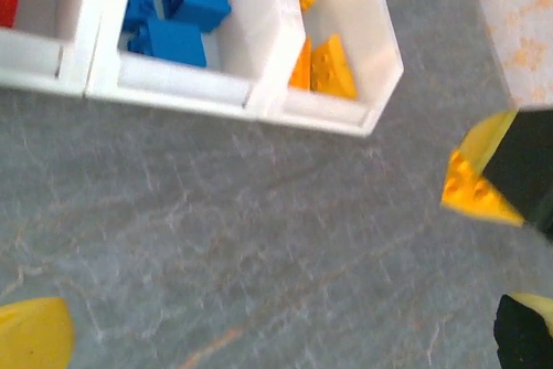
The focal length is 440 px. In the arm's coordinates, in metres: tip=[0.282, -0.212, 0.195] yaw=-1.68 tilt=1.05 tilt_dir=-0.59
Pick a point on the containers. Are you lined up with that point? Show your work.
Containers: pixel (181, 78)
Where the gripper would land if it went straight down: (66, 339)
Error right in the picture: about 0.030 m
Error up in the picture: about 0.150 m
Picture right, in the arm's axes = (cos(yaw), sin(yaw)) = (cos(-1.68), sin(-1.68)) = (-0.109, -0.994)
Picture up, in the arm's axes = (-sin(yaw), cos(yaw)) = (0.994, -0.109)
Move = error right * picture right + error up * picture up = 0.030 * (-0.109, -0.994) + 0.150 * (0.994, -0.109) = (0.146, -0.046) m
Goal = tip + move = (0.282, -0.212) + (0.146, -0.046) = (0.428, -0.258) m
Length of the move = sqrt(0.146^2 + (-0.046)^2) = 0.153 m
Lined up (within 0.02 m)? 0.153 >= 0.02, so no
